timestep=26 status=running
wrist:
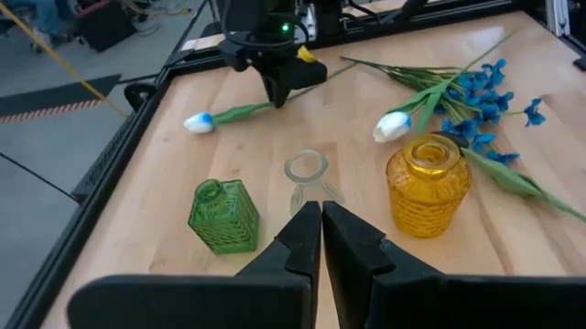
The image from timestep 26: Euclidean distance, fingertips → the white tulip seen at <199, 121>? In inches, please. 16.1 inches
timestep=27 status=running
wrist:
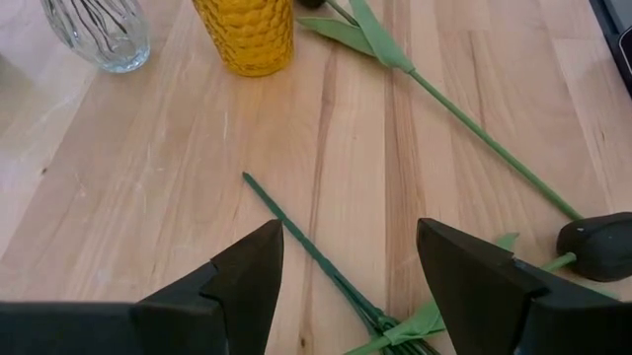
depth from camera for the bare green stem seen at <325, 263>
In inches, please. 7.4 inches
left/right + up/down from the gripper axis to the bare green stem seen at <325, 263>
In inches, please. Left: 0.2 inches / down: 2.2 inches
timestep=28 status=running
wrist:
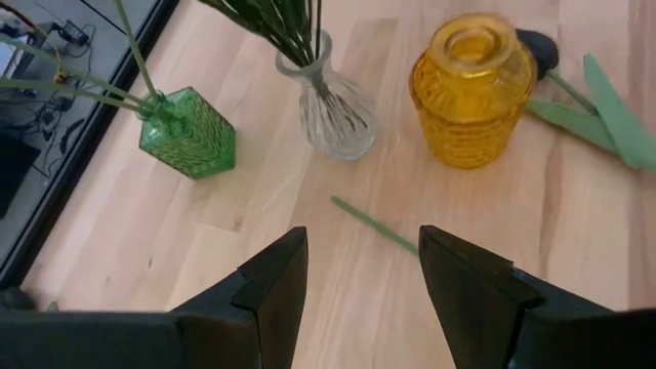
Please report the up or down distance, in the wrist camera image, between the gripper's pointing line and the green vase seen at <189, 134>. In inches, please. Up: 0.1 inches
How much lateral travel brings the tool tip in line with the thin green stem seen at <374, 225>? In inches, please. Right: 0.9 inches
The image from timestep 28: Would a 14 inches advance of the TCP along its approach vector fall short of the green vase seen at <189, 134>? No
